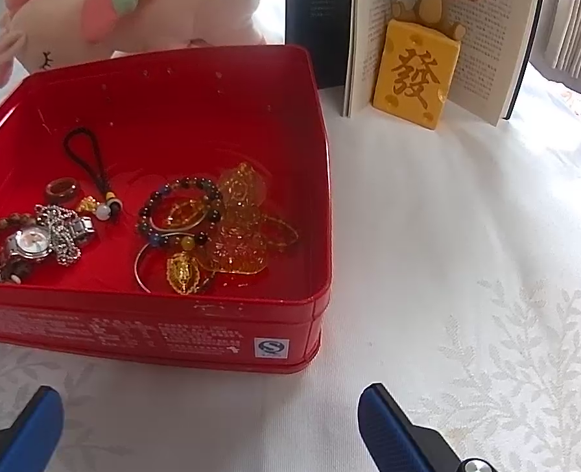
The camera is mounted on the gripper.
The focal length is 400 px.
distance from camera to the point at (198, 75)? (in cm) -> 30.7 centimeters
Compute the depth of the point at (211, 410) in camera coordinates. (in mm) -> 177 millimeters
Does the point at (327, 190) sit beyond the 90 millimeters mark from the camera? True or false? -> True
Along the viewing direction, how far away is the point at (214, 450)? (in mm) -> 164 millimeters
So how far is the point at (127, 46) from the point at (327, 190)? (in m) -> 0.312 meters
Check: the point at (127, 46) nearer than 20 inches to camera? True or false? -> True
